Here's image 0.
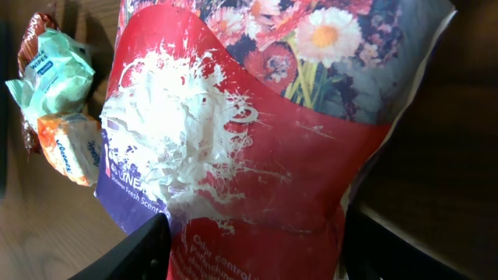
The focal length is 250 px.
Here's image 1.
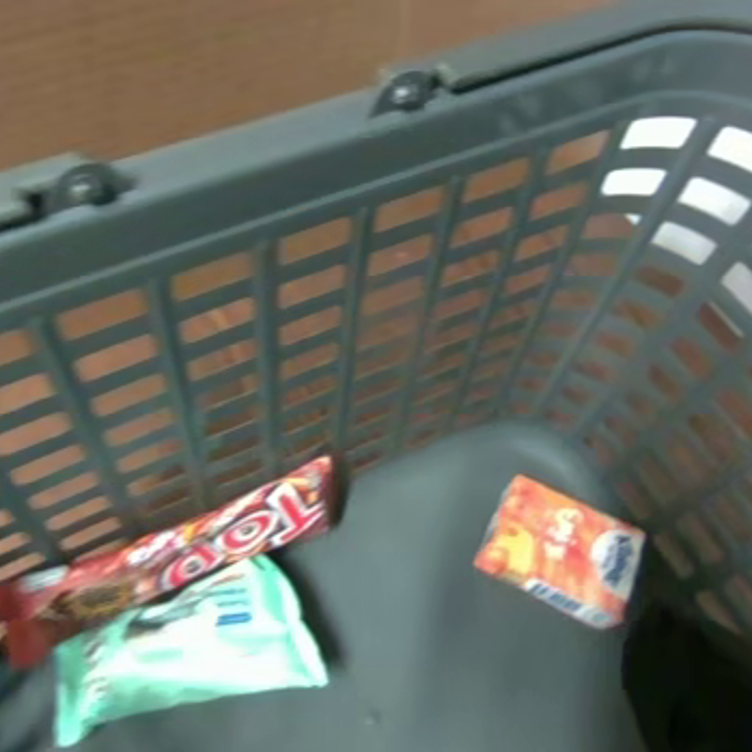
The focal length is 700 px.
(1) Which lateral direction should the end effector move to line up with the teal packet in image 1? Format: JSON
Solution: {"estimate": "left"}
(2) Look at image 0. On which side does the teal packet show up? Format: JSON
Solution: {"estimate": "left"}
